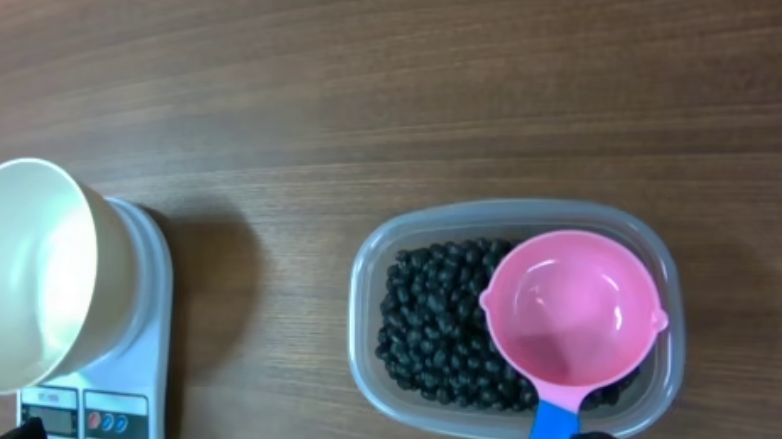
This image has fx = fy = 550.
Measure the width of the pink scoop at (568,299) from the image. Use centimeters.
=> 7.4cm
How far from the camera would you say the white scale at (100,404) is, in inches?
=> 17.1in
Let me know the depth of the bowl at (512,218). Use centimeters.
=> 28.3cm
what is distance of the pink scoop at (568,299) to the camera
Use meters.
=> 0.266m
